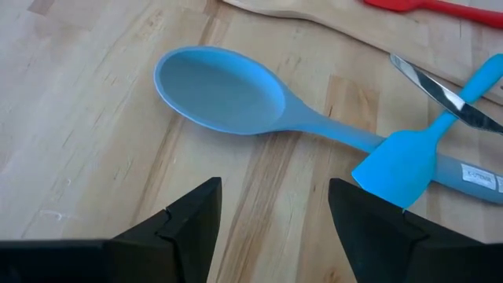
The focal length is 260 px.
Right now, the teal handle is 21.9cm from the gripper tips.
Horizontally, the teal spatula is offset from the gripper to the right.
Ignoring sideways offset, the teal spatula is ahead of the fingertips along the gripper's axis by 4.3cm.
